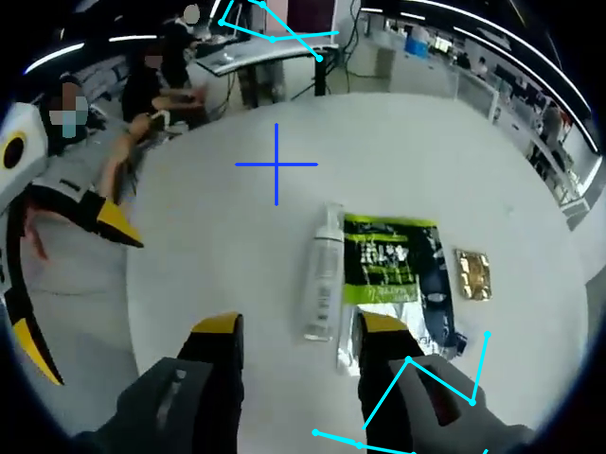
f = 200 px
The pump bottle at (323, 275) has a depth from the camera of one hundred fifty-three millimetres.
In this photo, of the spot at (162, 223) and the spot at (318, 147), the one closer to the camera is the spot at (162, 223).
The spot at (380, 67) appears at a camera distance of two thousand two hundred eighty-seven millimetres.
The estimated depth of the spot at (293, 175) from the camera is two hundred fifty-two millimetres.
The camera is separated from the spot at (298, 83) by one thousand five hundred millimetres.
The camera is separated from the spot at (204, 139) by three hundred eighteen millimetres.
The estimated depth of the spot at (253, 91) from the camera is one thousand three hundred seventy-nine millimetres.
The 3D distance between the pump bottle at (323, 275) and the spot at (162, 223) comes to two hundred twelve millimetres.
